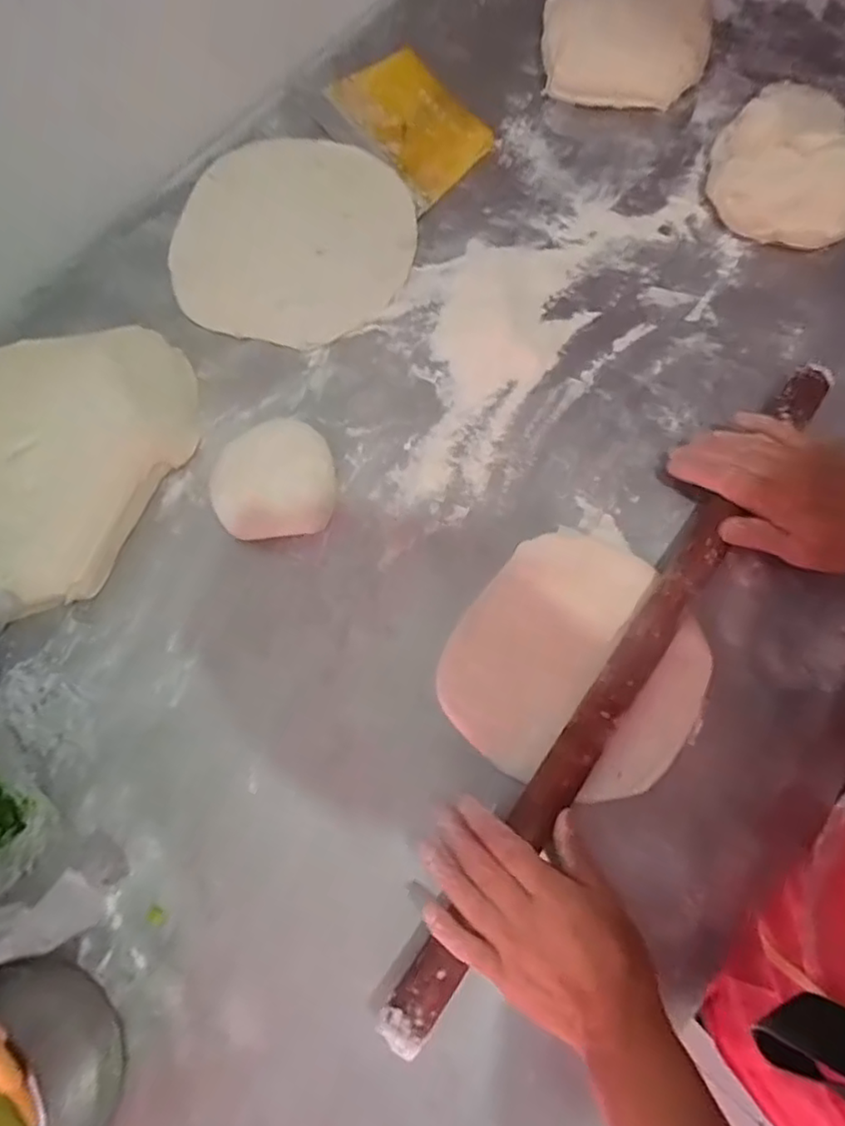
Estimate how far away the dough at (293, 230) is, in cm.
58.9
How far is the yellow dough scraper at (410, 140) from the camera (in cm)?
63.0
